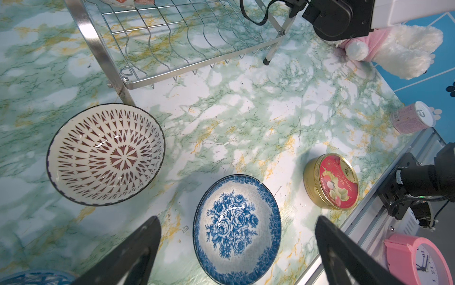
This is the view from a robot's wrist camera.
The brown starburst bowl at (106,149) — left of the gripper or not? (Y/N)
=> Y
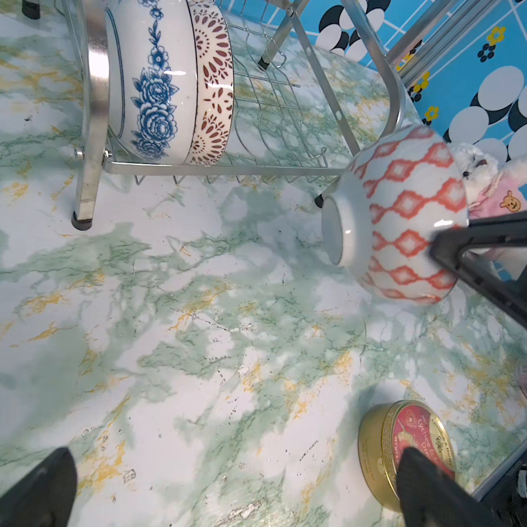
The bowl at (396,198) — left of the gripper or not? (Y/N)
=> N
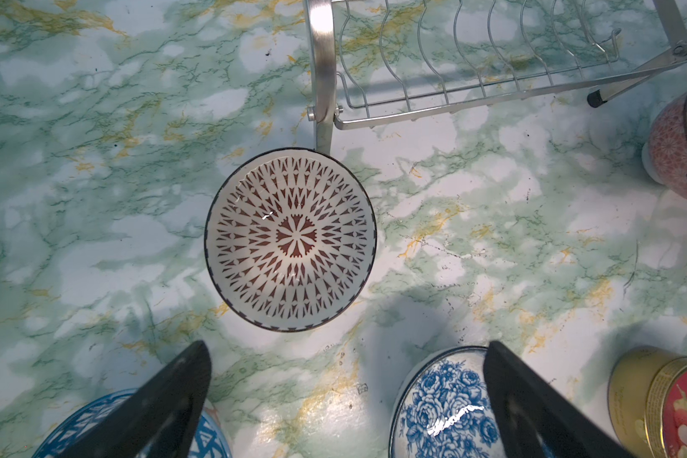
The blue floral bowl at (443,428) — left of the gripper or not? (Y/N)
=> N
